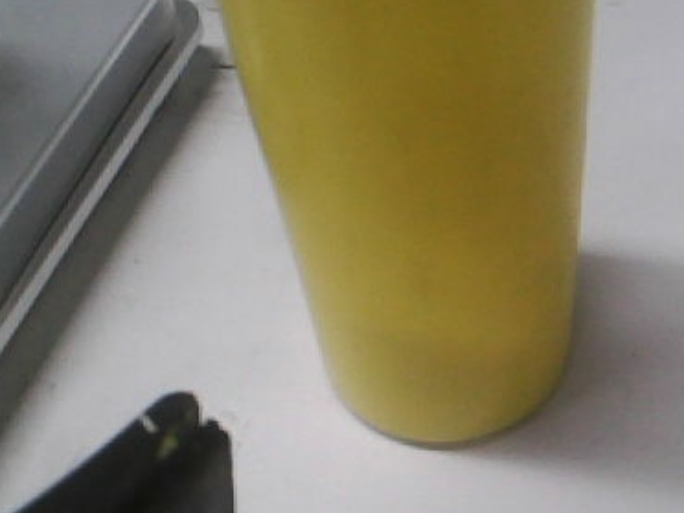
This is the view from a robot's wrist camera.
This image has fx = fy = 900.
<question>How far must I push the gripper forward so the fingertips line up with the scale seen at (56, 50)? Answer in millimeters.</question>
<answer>161 millimeters.</answer>
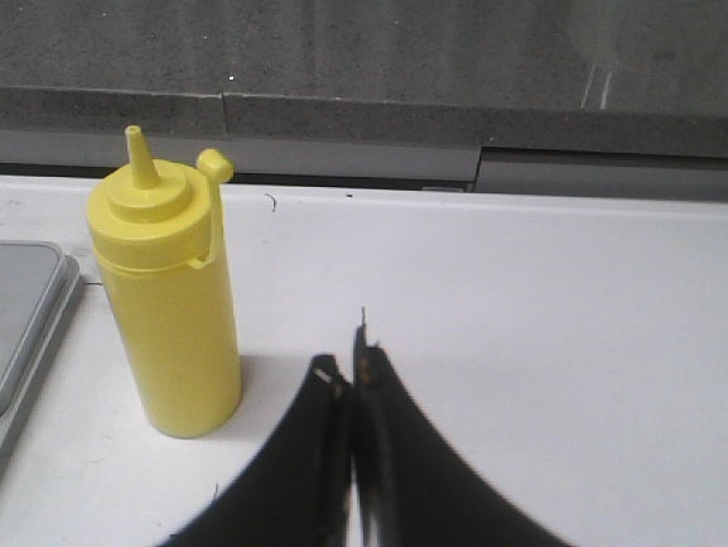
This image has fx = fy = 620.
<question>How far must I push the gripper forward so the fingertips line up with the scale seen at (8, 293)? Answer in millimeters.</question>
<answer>273 millimeters.</answer>
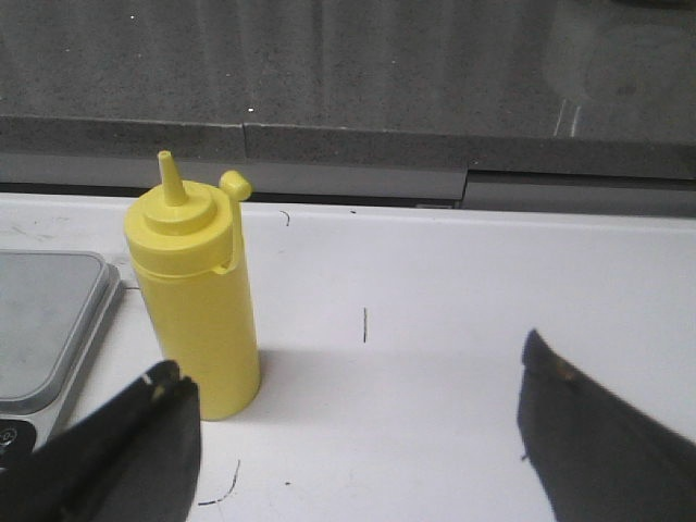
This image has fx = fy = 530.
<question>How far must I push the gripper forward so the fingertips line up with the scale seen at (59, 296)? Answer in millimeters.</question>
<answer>275 millimeters.</answer>
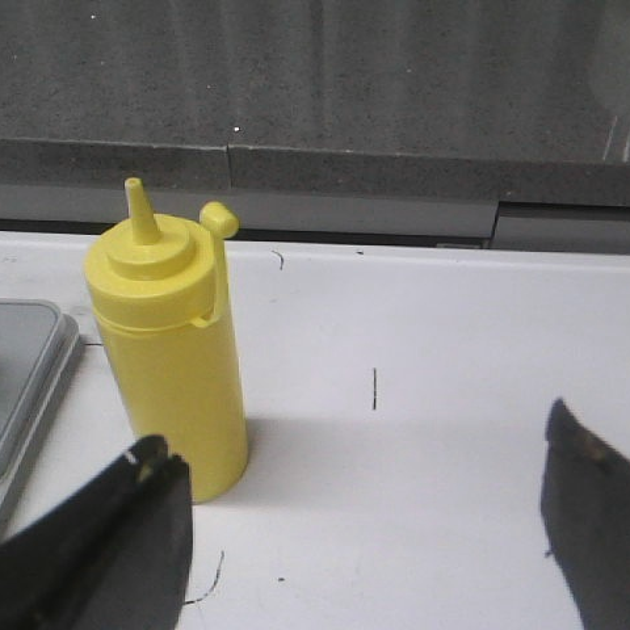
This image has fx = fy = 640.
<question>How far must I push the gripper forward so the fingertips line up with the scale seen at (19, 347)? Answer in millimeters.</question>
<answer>283 millimeters.</answer>
